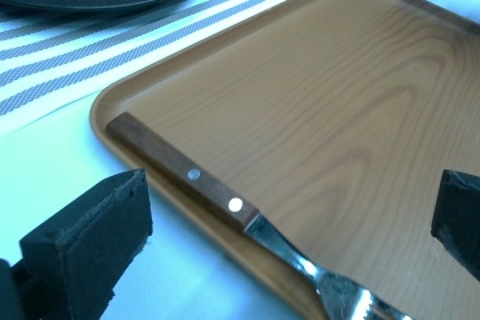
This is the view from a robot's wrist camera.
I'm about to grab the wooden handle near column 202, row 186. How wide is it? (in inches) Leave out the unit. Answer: 0.6
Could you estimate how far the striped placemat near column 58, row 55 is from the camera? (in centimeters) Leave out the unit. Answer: 20.3
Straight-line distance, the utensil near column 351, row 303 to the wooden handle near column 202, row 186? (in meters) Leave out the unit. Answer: 0.089
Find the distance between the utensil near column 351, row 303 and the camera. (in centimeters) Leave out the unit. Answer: 12.8
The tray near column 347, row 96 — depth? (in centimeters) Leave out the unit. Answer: 22.5
